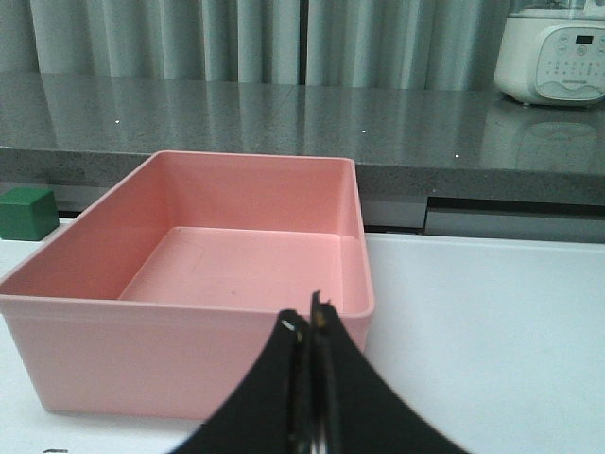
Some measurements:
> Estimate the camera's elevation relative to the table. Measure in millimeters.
~268 millimeters
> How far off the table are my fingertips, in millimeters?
~191 millimeters
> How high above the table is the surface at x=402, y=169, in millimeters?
~88 millimeters
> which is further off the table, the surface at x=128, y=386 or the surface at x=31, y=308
the surface at x=31, y=308
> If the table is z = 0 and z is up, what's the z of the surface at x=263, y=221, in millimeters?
~18 millimeters
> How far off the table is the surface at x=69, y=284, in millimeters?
~60 millimeters
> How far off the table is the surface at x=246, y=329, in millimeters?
~87 millimeters
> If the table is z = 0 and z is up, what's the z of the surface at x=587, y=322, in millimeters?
~0 millimeters
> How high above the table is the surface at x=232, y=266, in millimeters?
~0 millimeters
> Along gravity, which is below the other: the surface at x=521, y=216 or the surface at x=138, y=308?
the surface at x=521, y=216
